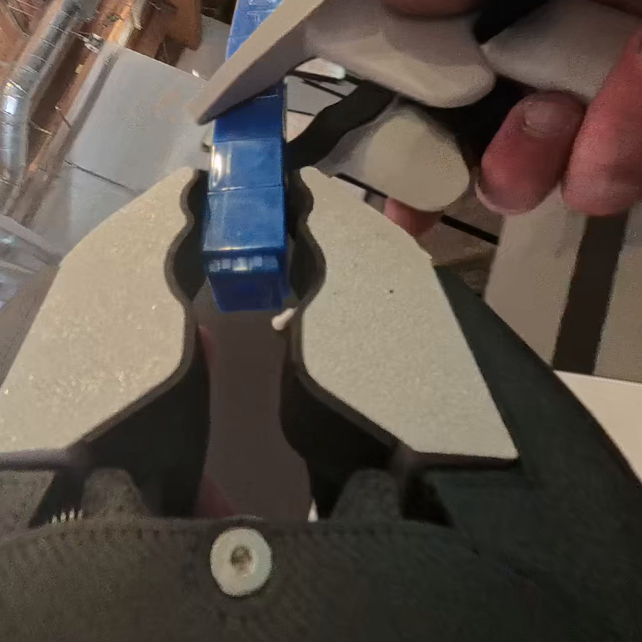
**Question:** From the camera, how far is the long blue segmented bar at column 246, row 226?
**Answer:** It's 11.3 cm away.

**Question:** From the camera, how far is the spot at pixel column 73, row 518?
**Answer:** It's 6.5 cm away.

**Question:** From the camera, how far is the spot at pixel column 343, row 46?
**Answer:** It's 12.4 cm away.

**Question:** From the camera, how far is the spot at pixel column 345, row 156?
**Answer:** It's 17.9 cm away.

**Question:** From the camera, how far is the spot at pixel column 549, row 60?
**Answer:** It's 13.6 cm away.

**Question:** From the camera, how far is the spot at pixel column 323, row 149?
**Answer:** It's 18.0 cm away.

